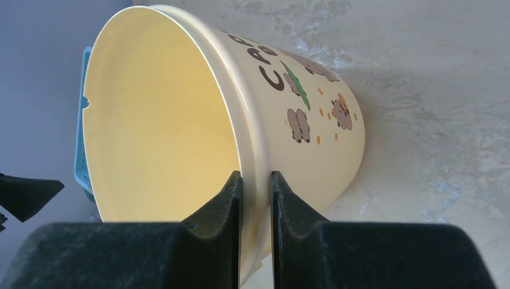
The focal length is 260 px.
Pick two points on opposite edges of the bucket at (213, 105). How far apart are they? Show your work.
True span: about 26.2 cm
Edges: (84, 85), (335, 198)
Span in pixels = sqrt((335 - 84)^2 + (198 - 85)^2) = 275 px
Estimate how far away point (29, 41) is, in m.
0.58
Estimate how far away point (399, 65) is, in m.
0.34
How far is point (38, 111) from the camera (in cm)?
61.7
